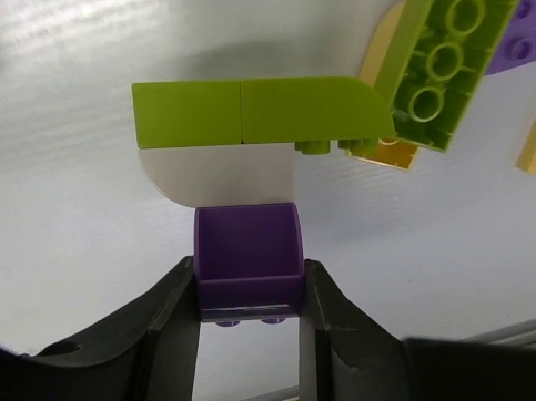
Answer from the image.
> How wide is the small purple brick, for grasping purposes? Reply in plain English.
In reality, the small purple brick is 34 mm wide.
